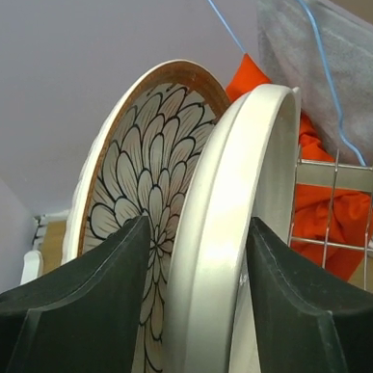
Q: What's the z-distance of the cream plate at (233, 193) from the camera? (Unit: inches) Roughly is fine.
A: I'd estimate 5 in.
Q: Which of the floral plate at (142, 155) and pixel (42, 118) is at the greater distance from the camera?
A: Pixel (42, 118), I'd say.
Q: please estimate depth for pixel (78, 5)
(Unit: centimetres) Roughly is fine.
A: Its depth is about 53 cm.
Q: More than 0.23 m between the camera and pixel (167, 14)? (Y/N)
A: Y
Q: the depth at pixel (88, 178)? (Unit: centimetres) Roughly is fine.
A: The camera is 13 cm from pixel (88, 178).
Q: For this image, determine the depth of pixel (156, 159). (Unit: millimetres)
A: Its depth is about 225 mm.
